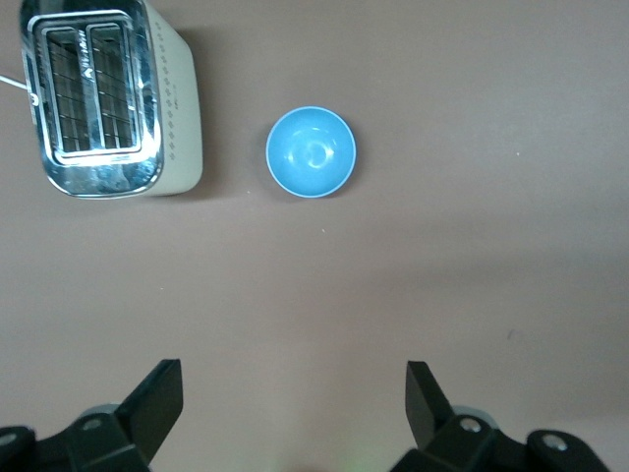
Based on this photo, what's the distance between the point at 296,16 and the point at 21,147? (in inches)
19.8 in
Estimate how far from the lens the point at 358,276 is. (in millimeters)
648 mm
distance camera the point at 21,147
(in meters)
0.629 m
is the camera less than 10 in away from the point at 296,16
no
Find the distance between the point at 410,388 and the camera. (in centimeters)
14.1 cm
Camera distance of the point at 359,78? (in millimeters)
605 mm
